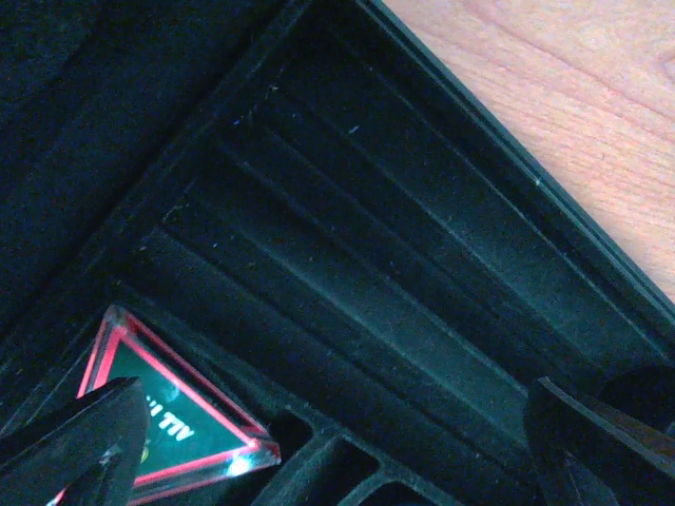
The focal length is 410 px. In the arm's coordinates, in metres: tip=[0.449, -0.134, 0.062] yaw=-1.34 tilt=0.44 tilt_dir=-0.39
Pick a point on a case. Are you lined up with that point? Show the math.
Case: at (348, 274)
Where the gripper would land: (303, 352)
Offset right in the picture ~ 0.015 m
Offset up in the picture ~ 0.025 m
Picture right, in the arm's axes = (cos(yaw), sin(yaw)) = (cos(-1.34), sin(-1.34)) = (0.229, -0.973)
Picture up, in the arm's axes = (-sin(yaw), cos(yaw)) = (0.973, 0.229)
Move = offset right * picture right + offset up * picture up = 0.015 * (0.229, -0.973) + 0.025 * (0.973, 0.229) = (0.028, -0.009) m
Target = tip + move = (0.449, -0.134) + (0.028, -0.009) = (0.477, -0.143) m
Distance to move = sqrt(0.028**2 + (-0.009)**2) = 0.029 m
Lined up (within 0.02 m)? 0.029 >= 0.02, so no
